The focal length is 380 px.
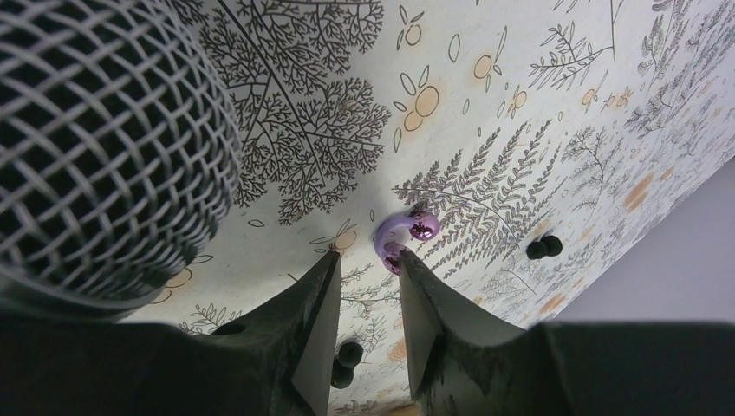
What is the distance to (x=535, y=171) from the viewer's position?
0.668ft

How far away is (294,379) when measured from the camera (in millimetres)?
63

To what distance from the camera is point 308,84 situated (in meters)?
0.096

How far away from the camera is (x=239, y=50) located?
0.082 metres

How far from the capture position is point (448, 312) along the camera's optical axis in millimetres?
84

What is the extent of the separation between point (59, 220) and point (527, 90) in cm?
15.5

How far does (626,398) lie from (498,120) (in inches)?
5.45

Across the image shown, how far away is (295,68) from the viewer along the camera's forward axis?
9.1 cm

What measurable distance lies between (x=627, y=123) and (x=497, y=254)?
114 millimetres

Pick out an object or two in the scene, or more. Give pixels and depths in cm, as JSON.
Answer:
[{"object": "purple hooked earbud", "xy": [383, 237], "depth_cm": 15.7}]

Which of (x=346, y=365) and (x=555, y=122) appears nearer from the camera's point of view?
(x=555, y=122)

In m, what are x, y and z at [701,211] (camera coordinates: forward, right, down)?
(0.557, 0.496, -0.001)

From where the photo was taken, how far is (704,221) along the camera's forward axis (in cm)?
55.1

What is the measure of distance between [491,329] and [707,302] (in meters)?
0.638

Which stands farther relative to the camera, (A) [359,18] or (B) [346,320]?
(B) [346,320]

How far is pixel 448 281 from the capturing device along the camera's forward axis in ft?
0.767

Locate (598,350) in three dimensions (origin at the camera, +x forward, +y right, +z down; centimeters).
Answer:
(3.2, 1.9, 1.2)

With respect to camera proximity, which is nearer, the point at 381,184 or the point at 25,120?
the point at 25,120
